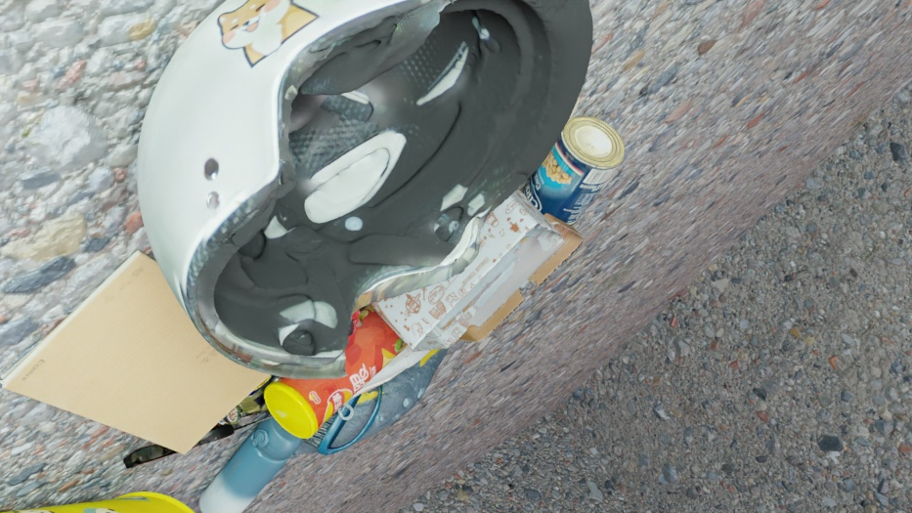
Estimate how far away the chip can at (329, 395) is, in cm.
100.2
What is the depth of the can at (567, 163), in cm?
100.3
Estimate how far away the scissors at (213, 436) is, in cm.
104.0
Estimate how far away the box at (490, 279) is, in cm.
95.6
